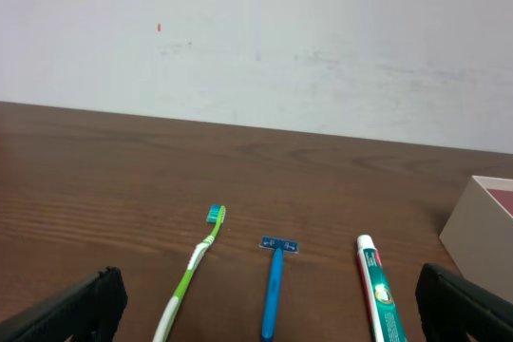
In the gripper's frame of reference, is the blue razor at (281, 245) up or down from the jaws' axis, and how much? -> 14.5 cm down
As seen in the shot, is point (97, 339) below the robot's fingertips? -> Yes
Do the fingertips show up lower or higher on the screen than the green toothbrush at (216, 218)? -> Lower
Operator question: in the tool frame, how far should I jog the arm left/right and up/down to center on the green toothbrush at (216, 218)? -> 5.6 cm left, 13.4 cm down
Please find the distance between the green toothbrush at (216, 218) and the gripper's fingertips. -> ~27.0 cm
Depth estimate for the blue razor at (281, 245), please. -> ~33.2 cm
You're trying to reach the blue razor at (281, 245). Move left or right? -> Right
